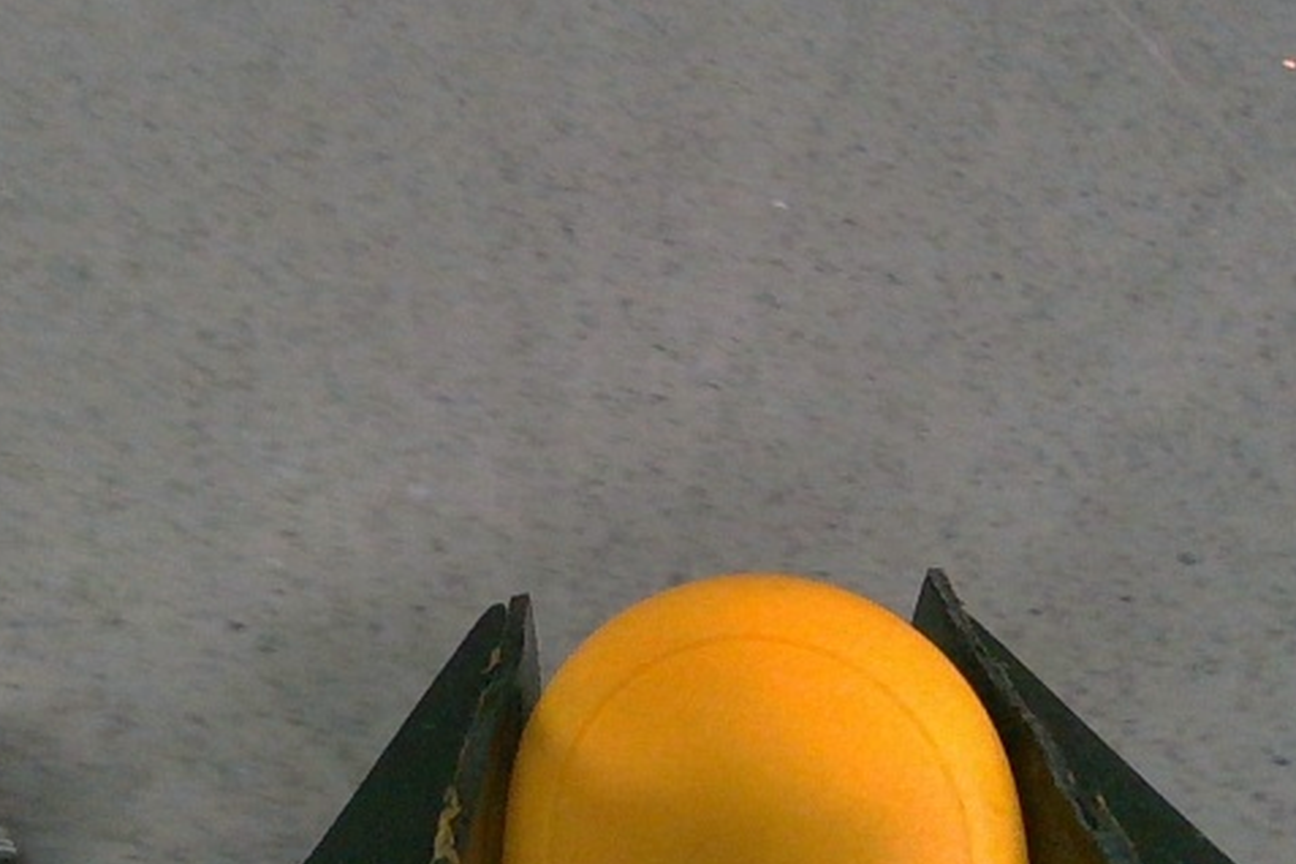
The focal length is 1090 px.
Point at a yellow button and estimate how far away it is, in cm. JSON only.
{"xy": [767, 835], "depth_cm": 7.2}
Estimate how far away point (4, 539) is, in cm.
25.2
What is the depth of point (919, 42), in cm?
37.2
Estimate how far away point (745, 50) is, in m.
0.367
